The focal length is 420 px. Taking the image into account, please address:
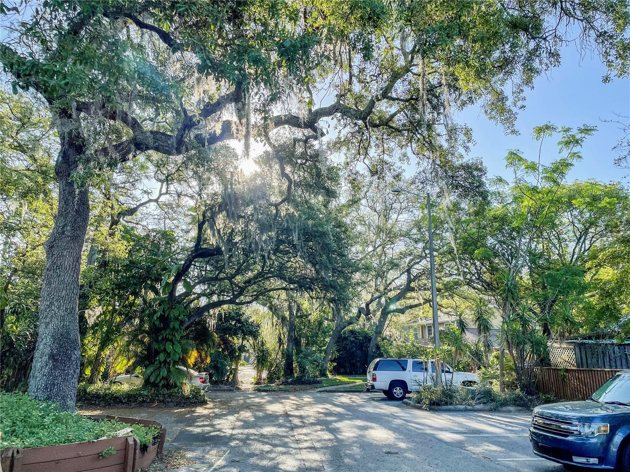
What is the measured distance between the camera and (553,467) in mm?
6703

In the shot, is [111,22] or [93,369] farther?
[93,369]

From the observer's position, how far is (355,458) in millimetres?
7258

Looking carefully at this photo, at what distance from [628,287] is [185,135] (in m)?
14.9

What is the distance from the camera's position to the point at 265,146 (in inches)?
467

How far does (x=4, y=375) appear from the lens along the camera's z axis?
1420 centimetres

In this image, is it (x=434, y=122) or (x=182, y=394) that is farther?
(x=182, y=394)

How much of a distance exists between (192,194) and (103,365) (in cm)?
807

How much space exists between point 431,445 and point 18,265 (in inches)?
501

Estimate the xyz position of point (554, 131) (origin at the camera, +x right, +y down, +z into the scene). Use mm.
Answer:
(9632, -4196, 16781)

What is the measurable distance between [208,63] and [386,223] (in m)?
13.3

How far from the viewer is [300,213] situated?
14383 millimetres

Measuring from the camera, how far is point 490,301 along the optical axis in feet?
74.1

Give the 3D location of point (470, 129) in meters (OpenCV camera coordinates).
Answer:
(4.38, -2.99, 11.78)

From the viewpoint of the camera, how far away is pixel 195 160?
10.8m

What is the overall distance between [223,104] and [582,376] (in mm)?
14137

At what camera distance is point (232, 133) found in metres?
9.98

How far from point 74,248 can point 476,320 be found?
1325 centimetres

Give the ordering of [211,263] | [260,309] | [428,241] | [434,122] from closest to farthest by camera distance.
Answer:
1. [434,122]
2. [211,263]
3. [428,241]
4. [260,309]

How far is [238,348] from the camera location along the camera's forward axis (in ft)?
81.8

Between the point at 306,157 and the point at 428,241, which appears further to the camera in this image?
the point at 428,241

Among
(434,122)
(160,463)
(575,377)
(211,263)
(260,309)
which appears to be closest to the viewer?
(160,463)

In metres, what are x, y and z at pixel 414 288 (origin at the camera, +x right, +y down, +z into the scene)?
(5.97, 3.17, 25.19)
